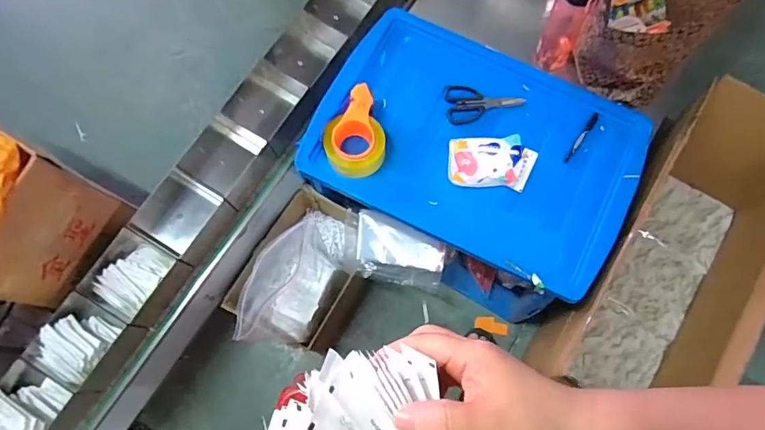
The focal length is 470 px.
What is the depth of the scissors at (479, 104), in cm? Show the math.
Edge pixels: (444, 99), (525, 99)
Actual size across the view ≈ 16.9 cm
Size in the image = 525 - 444 = 81 px
Distance from the camera = focal length × actual size / size in the image = 470 × 16.9 / 81 = 98.1 cm
